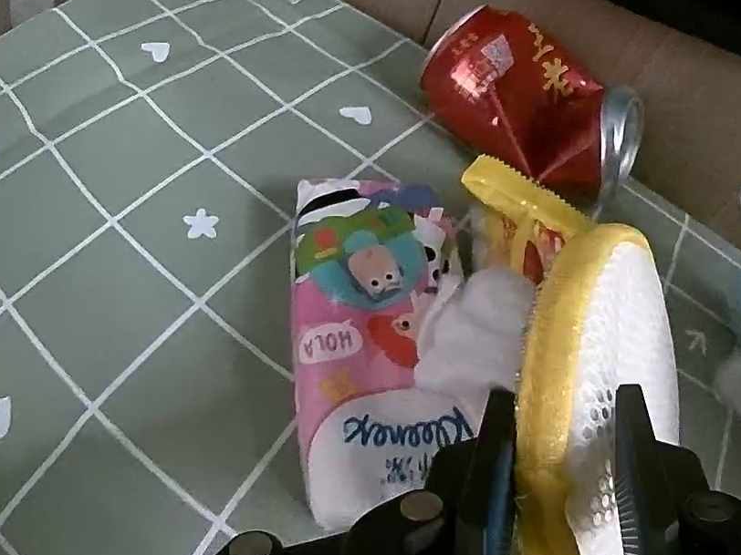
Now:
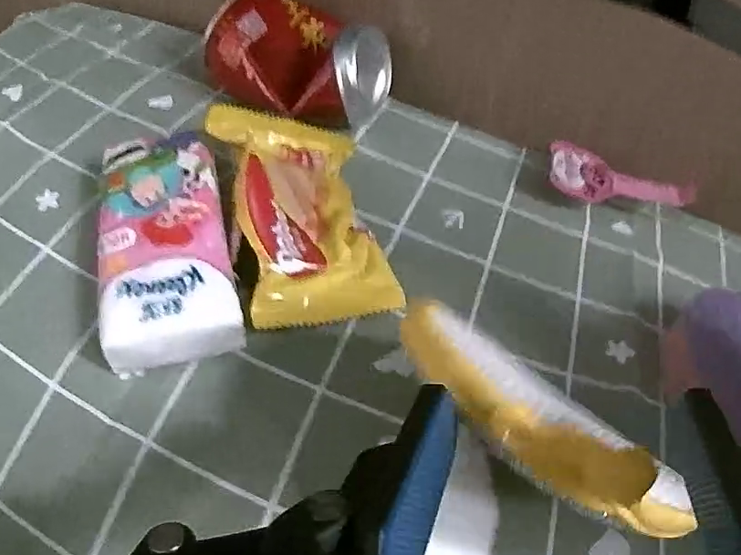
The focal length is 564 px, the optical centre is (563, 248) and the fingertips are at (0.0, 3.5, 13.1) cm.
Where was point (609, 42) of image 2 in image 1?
out of view
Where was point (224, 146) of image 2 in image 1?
[471, 211]
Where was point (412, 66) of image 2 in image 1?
[658, 141]
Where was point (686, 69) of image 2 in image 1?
out of view
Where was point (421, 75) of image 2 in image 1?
[660, 152]
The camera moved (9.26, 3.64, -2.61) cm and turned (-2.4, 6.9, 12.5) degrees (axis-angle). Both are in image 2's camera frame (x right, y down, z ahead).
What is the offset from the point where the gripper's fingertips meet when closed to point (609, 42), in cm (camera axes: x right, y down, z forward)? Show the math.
In image 1: out of view, so can't triangulate
Depth by eye ≈ 31.5 cm
Right of the camera ≈ 2.7 cm
Down from the camera ≈ -12.1 cm
From the fingertips = (right, down, depth) - fingertips = (2.7, -12.1, 31.5) - (0.0, 3.5, 13.1) = (2.7, -15.6, 18.4) cm
Between the fingers? no
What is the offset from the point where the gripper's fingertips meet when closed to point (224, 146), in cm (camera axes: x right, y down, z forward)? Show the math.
In image 1: (471, 211)
Lens distortion: too large to triangulate
Depth by eye ≈ 22.0 cm
Right of the camera ≈ -15.5 cm
Down from the camera ≈ -4.7 cm
From the fingertips = (right, down, depth) - fingertips = (-15.5, -4.7, 22.0) - (0.0, 3.5, 13.1) = (-15.5, -8.2, 8.9) cm
Between the fingers? no
